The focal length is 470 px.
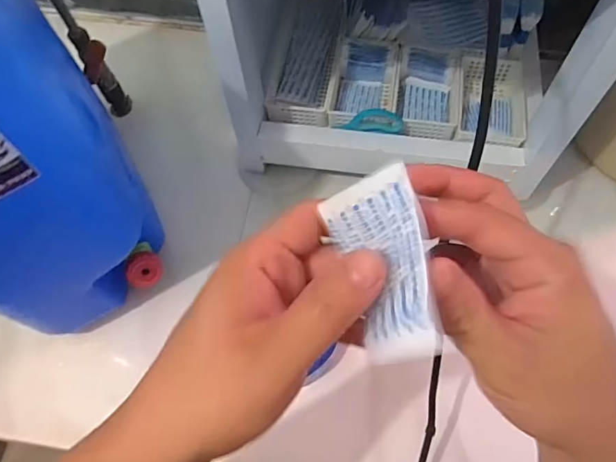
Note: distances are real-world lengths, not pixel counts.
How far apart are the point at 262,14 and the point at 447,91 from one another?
0.247 m

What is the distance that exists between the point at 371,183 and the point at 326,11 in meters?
0.529

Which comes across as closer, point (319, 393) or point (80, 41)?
point (319, 393)

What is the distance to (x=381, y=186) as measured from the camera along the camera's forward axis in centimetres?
20.6

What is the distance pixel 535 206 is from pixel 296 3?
0.423m

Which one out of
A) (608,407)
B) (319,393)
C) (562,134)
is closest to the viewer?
(608,407)

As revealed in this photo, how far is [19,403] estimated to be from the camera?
1.682ft

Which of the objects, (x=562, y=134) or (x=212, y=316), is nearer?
(x=212, y=316)

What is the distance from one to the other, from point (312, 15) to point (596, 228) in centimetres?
46.8

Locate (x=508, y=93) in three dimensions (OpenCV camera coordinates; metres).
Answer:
(0.255, -0.175, 0.580)

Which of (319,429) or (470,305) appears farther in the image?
(319,429)

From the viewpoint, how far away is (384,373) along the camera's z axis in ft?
1.627

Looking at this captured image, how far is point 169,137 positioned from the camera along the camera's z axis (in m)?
0.699

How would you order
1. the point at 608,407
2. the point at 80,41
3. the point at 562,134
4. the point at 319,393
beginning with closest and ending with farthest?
the point at 608,407, the point at 562,134, the point at 319,393, the point at 80,41

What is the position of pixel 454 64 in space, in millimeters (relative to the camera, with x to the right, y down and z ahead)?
(180, -204, 563)

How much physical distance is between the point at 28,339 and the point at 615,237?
2.276ft

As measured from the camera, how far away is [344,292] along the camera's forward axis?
7.69 inches

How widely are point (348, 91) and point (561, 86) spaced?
25.4 cm

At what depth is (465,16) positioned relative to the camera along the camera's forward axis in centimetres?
59.6

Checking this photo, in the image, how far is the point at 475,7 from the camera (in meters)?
0.592

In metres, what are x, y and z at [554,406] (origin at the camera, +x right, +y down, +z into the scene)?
(0.104, 0.074, 0.196)

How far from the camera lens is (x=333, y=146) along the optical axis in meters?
0.531

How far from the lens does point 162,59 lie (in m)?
0.738
